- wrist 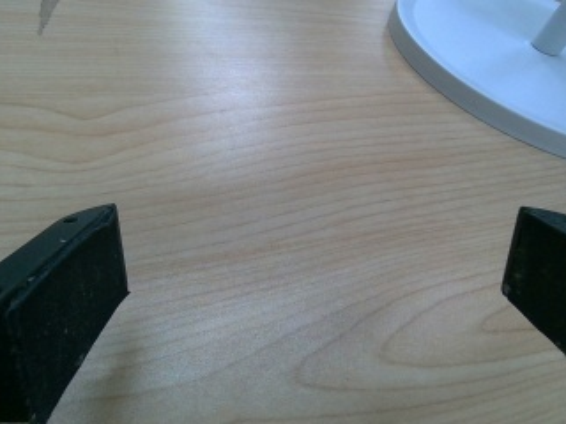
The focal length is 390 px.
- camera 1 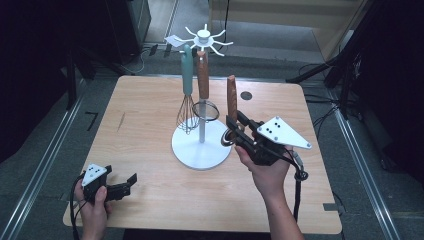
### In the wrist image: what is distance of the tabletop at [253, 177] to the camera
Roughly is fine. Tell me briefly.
Roughly 15cm.

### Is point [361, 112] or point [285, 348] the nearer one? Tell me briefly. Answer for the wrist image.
Point [285, 348], it seems.

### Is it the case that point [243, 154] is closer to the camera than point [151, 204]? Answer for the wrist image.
Nope

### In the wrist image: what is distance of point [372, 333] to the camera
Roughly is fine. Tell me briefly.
I'd estimate 12cm.

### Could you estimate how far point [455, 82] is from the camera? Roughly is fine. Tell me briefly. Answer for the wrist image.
Point [455, 82] sits about 21cm away.

